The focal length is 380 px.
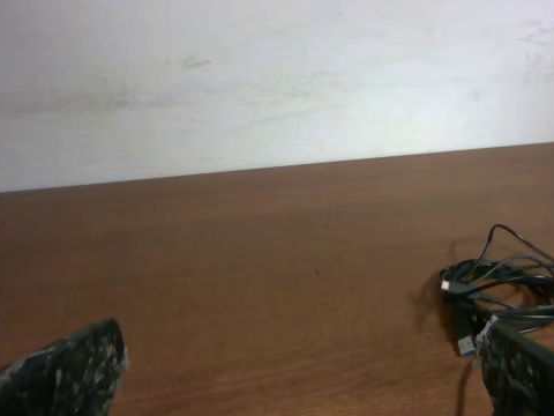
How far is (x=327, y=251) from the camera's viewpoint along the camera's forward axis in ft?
1.38

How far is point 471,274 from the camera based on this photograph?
0.36 metres

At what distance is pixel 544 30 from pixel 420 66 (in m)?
0.21

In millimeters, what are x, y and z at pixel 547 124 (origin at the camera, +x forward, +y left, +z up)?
(642, -499, 155)

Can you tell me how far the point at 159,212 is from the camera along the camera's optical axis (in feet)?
1.73

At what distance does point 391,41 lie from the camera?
0.56 metres

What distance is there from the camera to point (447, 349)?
11.43 inches

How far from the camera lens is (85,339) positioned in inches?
3.25

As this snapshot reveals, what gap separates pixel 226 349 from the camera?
312 mm

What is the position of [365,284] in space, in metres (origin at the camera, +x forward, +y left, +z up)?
(0.366, -0.088, -0.076)

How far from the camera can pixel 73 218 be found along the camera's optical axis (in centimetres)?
52.9

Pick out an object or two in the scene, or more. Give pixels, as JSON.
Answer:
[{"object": "tangled thin black cables", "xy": [518, 283]}]

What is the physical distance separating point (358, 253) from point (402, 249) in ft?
0.17

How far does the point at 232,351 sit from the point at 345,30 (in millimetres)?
468

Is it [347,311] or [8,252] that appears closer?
[347,311]

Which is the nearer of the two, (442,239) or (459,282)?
(459,282)

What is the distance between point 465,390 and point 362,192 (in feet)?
1.05

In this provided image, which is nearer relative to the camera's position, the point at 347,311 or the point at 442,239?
the point at 347,311
